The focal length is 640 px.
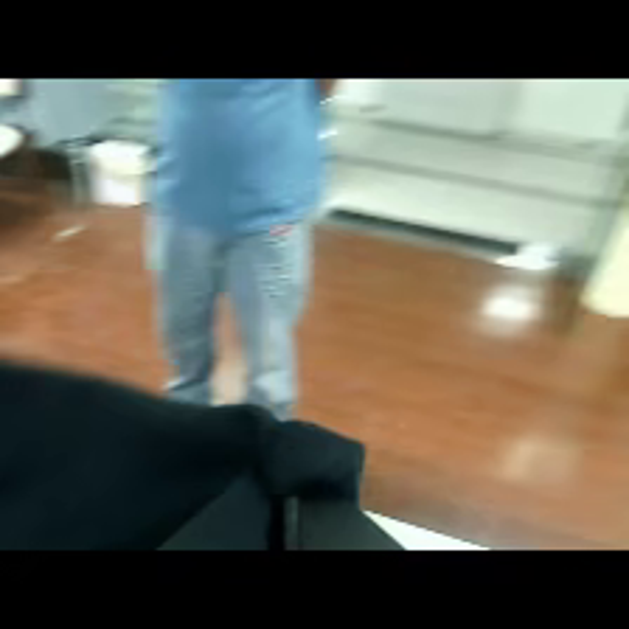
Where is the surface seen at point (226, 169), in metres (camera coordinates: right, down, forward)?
(-0.085, -0.326, 1.166)

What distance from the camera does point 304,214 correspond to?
1275 mm

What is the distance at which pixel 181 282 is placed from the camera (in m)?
1.409

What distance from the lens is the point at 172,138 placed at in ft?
3.869

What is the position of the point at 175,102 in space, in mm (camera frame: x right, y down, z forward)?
(-173, -439, 1143)

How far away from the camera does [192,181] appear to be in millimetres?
1204

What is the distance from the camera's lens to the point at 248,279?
133.6 centimetres

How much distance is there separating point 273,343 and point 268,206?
35.5 centimetres

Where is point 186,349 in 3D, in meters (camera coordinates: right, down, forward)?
(-0.212, 0.000, 1.579)

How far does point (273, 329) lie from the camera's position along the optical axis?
4.691ft

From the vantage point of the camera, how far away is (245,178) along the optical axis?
1174 mm

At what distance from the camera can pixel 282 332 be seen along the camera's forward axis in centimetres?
144.8

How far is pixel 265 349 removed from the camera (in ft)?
4.805

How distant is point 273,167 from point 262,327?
377 mm
